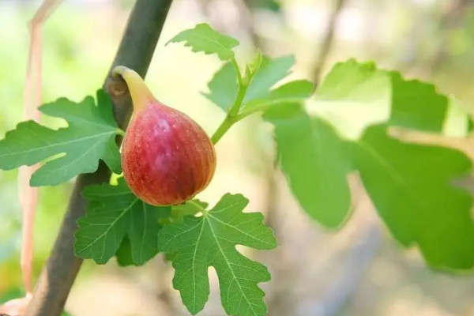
**Question:** how wide the ripe red fig at (163, 148) is? (Unit: centimeters)
**Answer:** 4.1 cm

**Question:** Give an estimate of the overall length of the ripe red fig at (163, 148). (Unit: centimeters)
**Answer:** 6.8 cm

